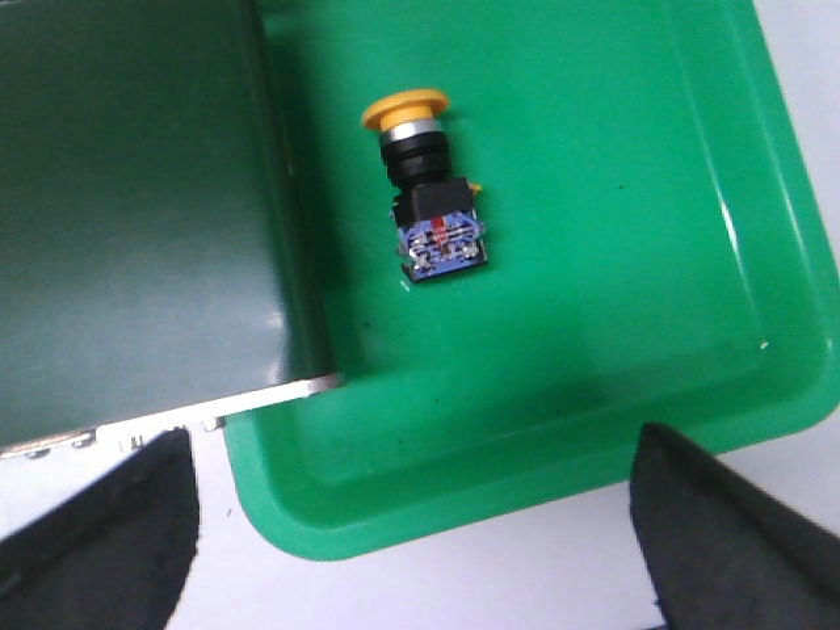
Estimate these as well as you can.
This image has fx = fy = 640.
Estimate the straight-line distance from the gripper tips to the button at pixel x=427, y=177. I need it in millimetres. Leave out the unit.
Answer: 173
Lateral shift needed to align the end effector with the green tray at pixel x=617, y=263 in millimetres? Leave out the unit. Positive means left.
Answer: -88
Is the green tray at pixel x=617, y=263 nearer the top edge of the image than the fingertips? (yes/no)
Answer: Yes
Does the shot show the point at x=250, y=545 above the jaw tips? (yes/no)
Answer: No
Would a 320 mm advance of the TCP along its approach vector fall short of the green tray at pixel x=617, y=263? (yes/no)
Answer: No
